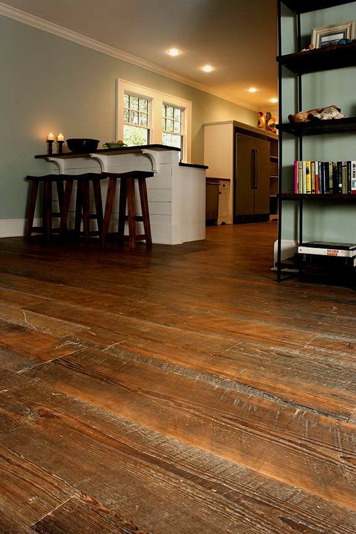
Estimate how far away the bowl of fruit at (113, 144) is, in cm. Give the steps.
Opposite edges: (103, 146), (124, 143)
Actual size ≈ 25.2 cm
Apparent size = √((124 - 103)² + (146 - 143)²) = 21 px
Focal length ≈ 460 px
Distance from the camera = focal length · actual size / apparent size = 460 · 25.2 / 21 = 552.0 cm
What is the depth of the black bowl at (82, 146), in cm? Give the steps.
Opposite edges: (67, 146), (98, 146)
Actual size ≈ 35.1 cm
Apparent size = 98 - 67 = 31 px
Distance from the camera = focal length · actual size / apparent size = 460 · 35.1 / 31 = 520.8 cm
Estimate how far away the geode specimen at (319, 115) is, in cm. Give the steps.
Opposite edges: (287, 117), (341, 111)
Actual size ≈ 29.8 cm
Apparent size = √((341 - 287)² + (117 - 111)²) = 54 px
Distance from the camera = focal length · actual size / apparent size = 460 · 29.8 / 54 = 253.9 cm
